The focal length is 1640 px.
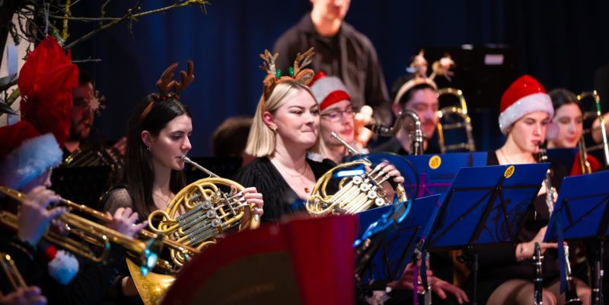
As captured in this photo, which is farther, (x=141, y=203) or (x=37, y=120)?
(x=141, y=203)

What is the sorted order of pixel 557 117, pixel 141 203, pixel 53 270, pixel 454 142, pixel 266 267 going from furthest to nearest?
pixel 454 142 > pixel 557 117 > pixel 141 203 > pixel 53 270 > pixel 266 267

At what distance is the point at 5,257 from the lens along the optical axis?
532 cm

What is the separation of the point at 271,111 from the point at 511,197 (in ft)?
4.76

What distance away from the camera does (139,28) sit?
1288 centimetres

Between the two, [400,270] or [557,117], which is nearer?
[400,270]

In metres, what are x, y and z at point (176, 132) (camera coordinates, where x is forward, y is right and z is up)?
(8.09, -0.63, 0.10)

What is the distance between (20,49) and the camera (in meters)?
8.31

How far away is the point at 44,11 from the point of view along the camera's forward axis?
6.69m

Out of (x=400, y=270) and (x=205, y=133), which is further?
(x=205, y=133)

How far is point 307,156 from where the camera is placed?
9.68 m

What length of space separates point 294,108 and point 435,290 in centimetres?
184

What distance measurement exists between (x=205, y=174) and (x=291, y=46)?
5123mm

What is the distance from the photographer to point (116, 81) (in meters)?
12.1

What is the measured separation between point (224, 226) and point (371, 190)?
1.06 m

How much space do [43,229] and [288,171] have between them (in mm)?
3869

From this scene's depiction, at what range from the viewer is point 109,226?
19.6ft

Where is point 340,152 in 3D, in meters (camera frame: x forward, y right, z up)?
(11.30, 0.25, 0.00)

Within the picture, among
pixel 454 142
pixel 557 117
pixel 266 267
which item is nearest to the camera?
pixel 266 267

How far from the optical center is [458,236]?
28.1ft

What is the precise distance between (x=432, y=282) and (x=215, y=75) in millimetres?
4295

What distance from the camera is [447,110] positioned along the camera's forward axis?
15.7 metres

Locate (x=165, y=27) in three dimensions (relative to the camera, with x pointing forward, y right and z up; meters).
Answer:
(13.29, -1.13, 1.02)
